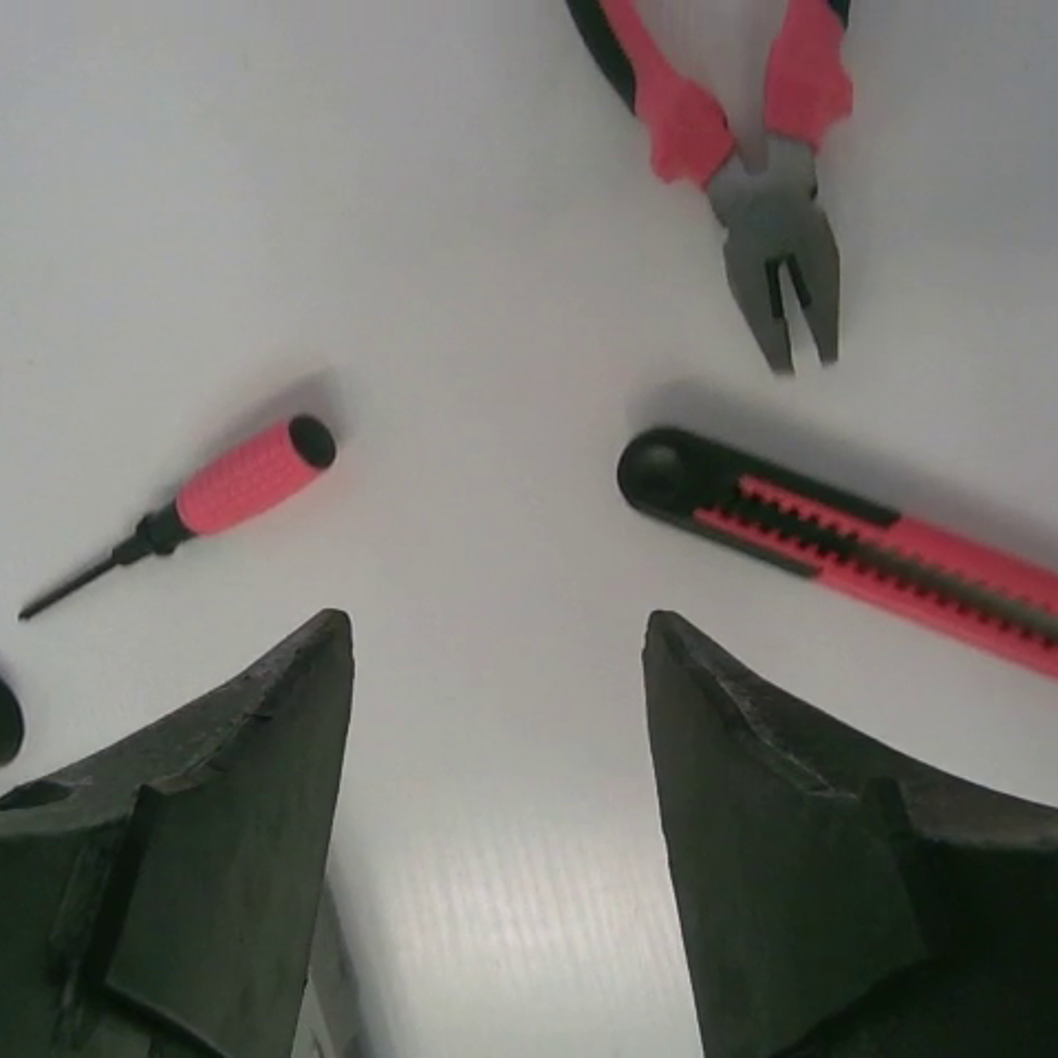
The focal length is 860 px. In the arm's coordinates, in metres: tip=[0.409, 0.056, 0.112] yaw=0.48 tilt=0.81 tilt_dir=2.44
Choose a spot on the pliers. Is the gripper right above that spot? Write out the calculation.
Pliers: pixel (772, 214)
Spot straight below the gripper: (631, 534)
Gap right in the image ≈ 0.036 m
Gap up in the image ≈ 0.082 m
Image right, in the arm's axes = (cos(yaw), sin(yaw)) = (cos(0.48), sin(0.48)) = (0.887, 0.462)
Image up, in the arm's axes = (-sin(yaw), cos(yaw)) = (-0.462, 0.887)
Move = gap right × image right + gap up × image up = 0.036 × (0.887, 0.462) + 0.082 × (-0.462, 0.887) = (-0.006, 0.089) m
Target = tip + move = (0.409, 0.056) + (-0.006, 0.089) = (0.403, 0.145) m
Length of the move = √((-0.006)² + 0.089²) = 0.089 m
Lined up (within 0.02 m)? 0.089 ≥ 0.02, so no
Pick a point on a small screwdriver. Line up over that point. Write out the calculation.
Small screwdriver: pixel (258, 474)
Spot straight below the gripper: (631, 534)
Gap right in the image ≈ -0.110 m
Gap up in the image ≈ 0.014 m
Image right, in the arm's axes = (cos(yaw), sin(yaw)) = (cos(0.48), sin(0.48)) = (0.887, 0.462)
Image up, in the arm's axes = (-sin(yaw), cos(yaw)) = (-0.462, 0.887)
Move = gap right × image right + gap up × image up = -0.110 × (0.887, 0.462) + 0.014 × (-0.462, 0.887) = (-0.104, -0.038) m
Target = tip + move = (0.409, 0.056) + (-0.104, -0.038) = (0.305, 0.018) m
Length of the move = √((-0.104)² + (-0.038)²) = 0.111 m
Lined up to begin with (within 0.02 m)? 0.111 ≥ 0.02, so no
